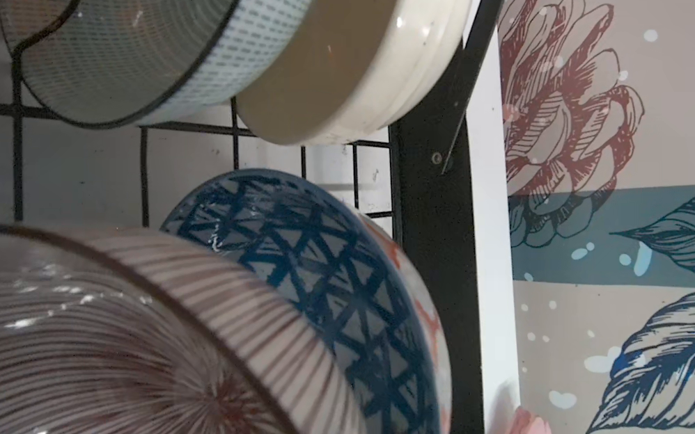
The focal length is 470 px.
> Judging from the image, how far is the point at 189,414 from the striped bowl at 81,415? I need it in inches. Round it.
1 in
> Let me know the depth of the point at 411,71. I need it in inches. Round it.
5 in
> For the striped bowl at 81,415 and the point at 624,193, which is farther from the camera?
the point at 624,193
> Depth to the point at 544,357, please. I need it in inches. Round it.
19 in
> Distance of the point at 679,59 from the lens? I need it in inches. Round it.
15 in
